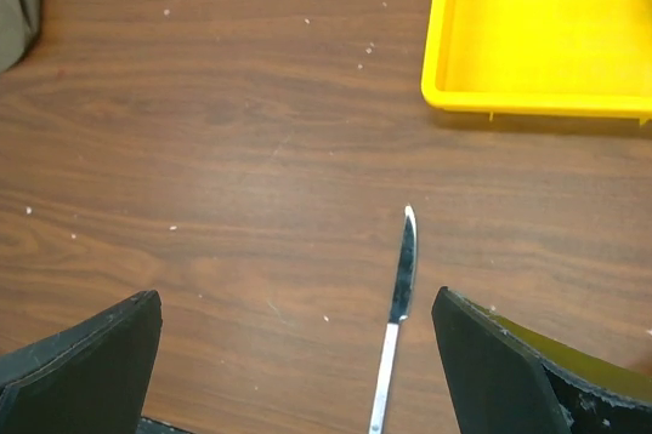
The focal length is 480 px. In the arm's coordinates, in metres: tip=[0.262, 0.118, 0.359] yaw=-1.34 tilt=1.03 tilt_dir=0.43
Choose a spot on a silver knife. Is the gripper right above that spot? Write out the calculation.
Silver knife: at (407, 257)
Where the gripper would land: (412, 298)
Offset right in the picture ~ -0.004 m
Offset up in the picture ~ 0.041 m
Picture right, in the arm's axes = (cos(yaw), sin(yaw)) = (cos(-1.34), sin(-1.34)) = (0.229, -0.973)
Picture up, in the arm's axes = (-sin(yaw), cos(yaw)) = (0.973, 0.229)
Move = offset right * picture right + offset up * picture up = -0.004 * (0.229, -0.973) + 0.041 * (0.973, 0.229) = (0.039, 0.013) m
New position = tip + move = (0.262, 0.118) + (0.039, 0.013) = (0.301, 0.131) m
Length of the move = sqrt(0.039**2 + 0.013**2) = 0.041 m
Lined up (within 0.02 m)? 0.041 >= 0.02, so no
